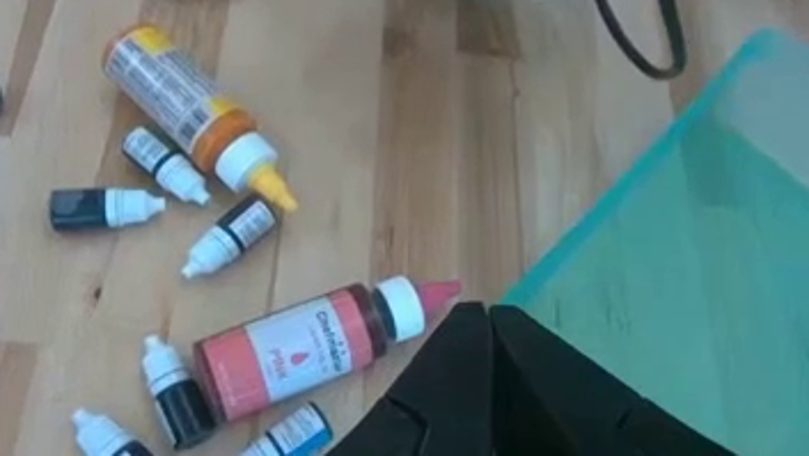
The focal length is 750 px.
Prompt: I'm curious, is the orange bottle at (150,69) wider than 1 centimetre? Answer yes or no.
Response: yes

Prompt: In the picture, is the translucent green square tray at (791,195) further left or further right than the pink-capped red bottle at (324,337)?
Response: right

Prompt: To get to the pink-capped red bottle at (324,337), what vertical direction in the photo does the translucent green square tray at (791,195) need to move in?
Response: down

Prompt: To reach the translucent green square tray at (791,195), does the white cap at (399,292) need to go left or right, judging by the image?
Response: right

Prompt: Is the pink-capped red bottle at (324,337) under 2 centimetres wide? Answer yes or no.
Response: no

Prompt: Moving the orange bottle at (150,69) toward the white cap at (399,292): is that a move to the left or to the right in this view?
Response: right

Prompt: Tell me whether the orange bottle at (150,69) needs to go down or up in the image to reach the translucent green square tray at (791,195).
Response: down

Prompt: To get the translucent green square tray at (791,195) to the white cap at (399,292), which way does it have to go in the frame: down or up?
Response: down

